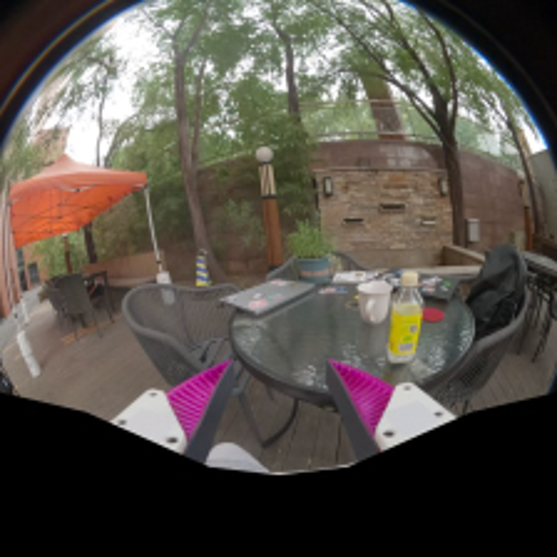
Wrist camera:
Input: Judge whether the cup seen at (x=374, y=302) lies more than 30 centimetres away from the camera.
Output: Yes
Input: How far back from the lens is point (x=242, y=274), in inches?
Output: 142.6 inches
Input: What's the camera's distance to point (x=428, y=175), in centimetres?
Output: 282.0 centimetres
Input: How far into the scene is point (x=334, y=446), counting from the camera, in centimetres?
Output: 80.9 centimetres
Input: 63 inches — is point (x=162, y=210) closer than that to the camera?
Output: No
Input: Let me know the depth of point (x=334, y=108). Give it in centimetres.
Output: 290.9 centimetres
